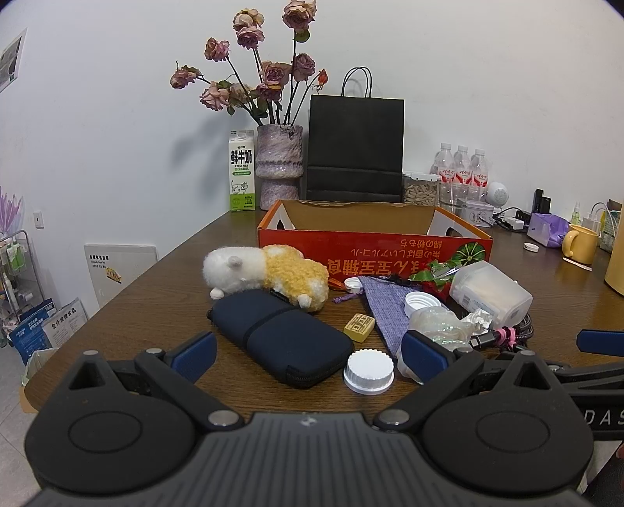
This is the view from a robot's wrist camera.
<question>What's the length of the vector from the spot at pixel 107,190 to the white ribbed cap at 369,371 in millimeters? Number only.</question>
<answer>1154</answer>
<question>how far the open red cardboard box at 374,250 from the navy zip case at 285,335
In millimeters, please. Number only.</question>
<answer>183</answer>
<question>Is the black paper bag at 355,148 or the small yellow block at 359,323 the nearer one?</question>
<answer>small yellow block</answer>
